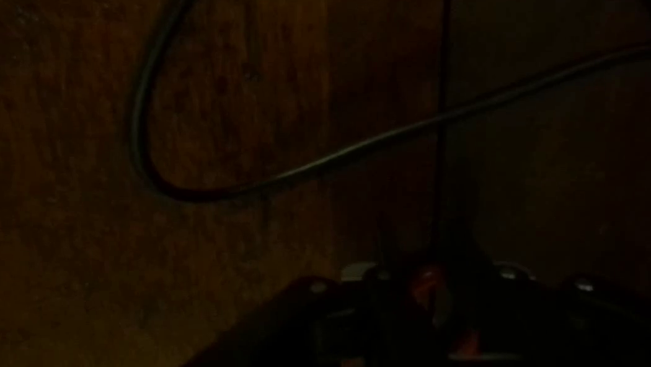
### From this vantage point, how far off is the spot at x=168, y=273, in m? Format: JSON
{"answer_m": 0.17}

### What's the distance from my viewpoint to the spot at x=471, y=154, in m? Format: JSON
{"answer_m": 0.16}

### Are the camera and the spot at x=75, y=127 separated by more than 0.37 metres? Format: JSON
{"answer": false}

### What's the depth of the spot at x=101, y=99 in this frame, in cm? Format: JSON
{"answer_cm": 15}

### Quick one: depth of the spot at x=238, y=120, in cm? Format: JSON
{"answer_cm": 16}

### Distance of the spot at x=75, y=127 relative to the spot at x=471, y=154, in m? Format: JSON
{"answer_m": 0.14}

